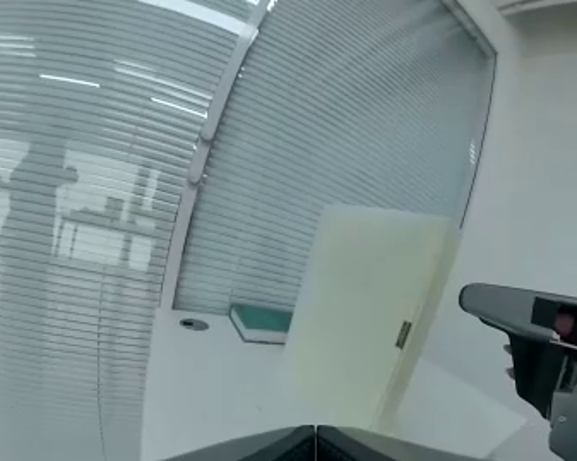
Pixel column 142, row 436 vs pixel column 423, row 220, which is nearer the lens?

pixel column 142, row 436

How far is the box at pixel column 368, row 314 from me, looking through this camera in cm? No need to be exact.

35

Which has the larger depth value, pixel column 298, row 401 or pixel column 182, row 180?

pixel column 182, row 180

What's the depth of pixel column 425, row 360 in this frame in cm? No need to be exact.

72

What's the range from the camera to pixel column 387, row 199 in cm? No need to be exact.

91

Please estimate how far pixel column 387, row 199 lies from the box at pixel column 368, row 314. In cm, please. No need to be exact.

65

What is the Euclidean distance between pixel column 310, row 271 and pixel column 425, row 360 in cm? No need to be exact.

60

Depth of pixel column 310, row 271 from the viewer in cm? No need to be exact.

48

